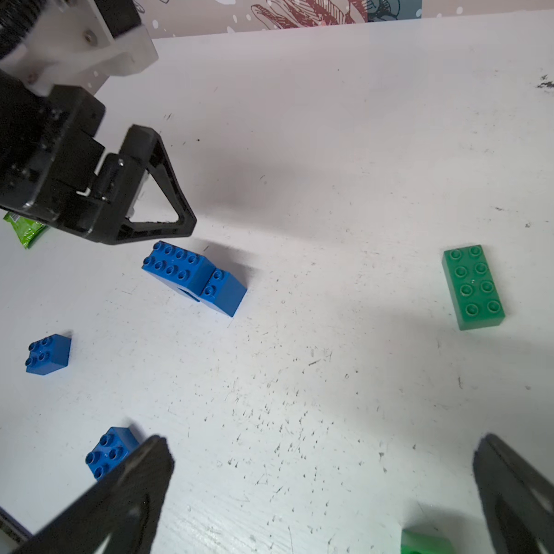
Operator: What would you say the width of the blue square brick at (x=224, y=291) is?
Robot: about 1.5 inches
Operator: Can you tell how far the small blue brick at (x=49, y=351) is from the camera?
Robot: about 13.2 inches
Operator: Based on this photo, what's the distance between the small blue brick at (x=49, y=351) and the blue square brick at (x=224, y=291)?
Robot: about 8.4 inches
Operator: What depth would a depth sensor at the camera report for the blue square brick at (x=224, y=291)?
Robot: about 11.9 inches
